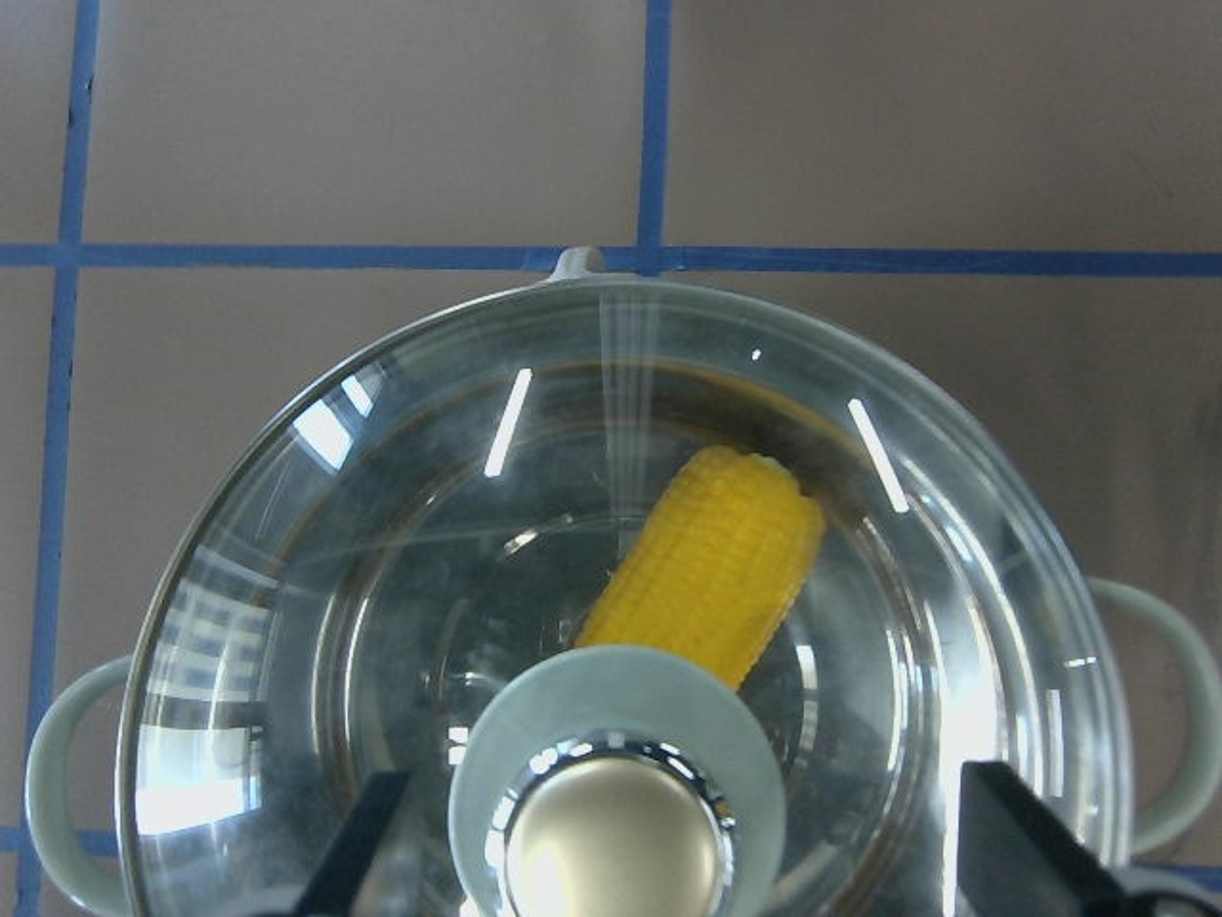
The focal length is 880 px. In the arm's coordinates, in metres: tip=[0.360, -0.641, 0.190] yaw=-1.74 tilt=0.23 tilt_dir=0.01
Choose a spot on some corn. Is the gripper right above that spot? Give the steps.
Corn: at (707, 587)
Spot straight below the gripper: (682, 784)
Error right in the picture ~ 0.010 m
Error up in the picture ~ 0.034 m
Picture right, in the arm's axes = (cos(yaw), sin(yaw)) = (cos(-1.74), sin(-1.74)) = (-0.168, -0.986)
Picture up, in the arm's axes = (-sin(yaw), cos(yaw)) = (0.986, -0.168)
Move = error right * picture right + error up * picture up = 0.010 * (-0.168, -0.986) + 0.034 * (0.986, -0.168) = (0.032, -0.016) m
Target = tip + move = (0.360, -0.641) + (0.032, -0.016) = (0.392, -0.657) m
Length of the move = sqrt(0.032**2 + (-0.016)**2) = 0.036 m
Lined up (within 0.02 m)? 0.036 >= 0.02, so no
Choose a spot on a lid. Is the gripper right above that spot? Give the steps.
Lid: at (417, 535)
Spot straight below the gripper: (682, 784)
Error right in the picture ~ -0.081 m
Error up in the picture ~ 0.052 m
Picture right, in the arm's axes = (cos(yaw), sin(yaw)) = (cos(-1.74), sin(-1.74)) = (-0.168, -0.986)
Picture up, in the arm's axes = (-sin(yaw), cos(yaw)) = (0.986, -0.168)
Move = error right * picture right + error up * picture up = -0.081 * (-0.168, -0.986) + 0.052 * (0.986, -0.168) = (0.065, 0.071) m
Target = tip + move = (0.360, -0.641) + (0.065, 0.071) = (0.425, -0.570) m
Length of the move = sqrt(0.065**2 + 0.071**2) = 0.096 m
Lined up (within 0.02 m)? 0.096 >= 0.02, so no
